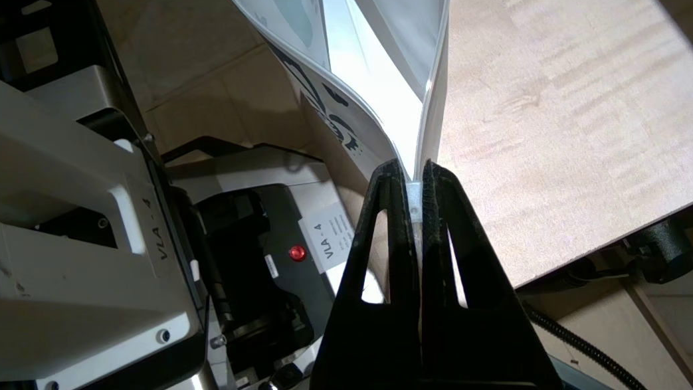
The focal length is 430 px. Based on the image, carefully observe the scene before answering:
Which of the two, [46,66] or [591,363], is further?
[591,363]

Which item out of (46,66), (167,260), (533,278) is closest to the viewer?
(533,278)

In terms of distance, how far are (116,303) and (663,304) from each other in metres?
0.90

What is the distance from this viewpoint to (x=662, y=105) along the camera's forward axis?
0.703ft

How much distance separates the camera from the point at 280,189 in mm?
797

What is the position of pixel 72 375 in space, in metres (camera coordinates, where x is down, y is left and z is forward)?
(0.144, 0.217, 0.360)

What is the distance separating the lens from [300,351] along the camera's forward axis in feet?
2.51

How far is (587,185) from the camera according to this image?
0.692 feet

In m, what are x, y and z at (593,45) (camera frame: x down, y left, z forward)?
(-0.083, -0.137, 0.228)

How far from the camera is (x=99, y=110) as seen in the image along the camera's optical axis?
423 millimetres

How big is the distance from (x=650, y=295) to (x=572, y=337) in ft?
0.56

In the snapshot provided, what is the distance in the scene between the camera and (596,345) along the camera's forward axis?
86.5 centimetres

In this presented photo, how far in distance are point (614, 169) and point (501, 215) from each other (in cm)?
6.3

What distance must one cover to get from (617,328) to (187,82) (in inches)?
47.58

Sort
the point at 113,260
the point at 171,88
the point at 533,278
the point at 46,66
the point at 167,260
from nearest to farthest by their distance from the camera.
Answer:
the point at 533,278 → the point at 113,260 → the point at 167,260 → the point at 46,66 → the point at 171,88

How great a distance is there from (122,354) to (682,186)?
0.41 meters

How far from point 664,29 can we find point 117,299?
14.34 inches

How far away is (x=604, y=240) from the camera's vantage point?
20.4cm

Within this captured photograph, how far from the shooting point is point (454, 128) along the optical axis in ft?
0.75

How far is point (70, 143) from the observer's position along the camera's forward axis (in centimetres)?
31.9

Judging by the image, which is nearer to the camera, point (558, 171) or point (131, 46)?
point (558, 171)

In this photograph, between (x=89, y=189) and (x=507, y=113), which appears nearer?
(x=507, y=113)

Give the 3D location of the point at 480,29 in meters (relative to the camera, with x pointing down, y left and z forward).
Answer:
(-0.095, -0.077, 0.240)
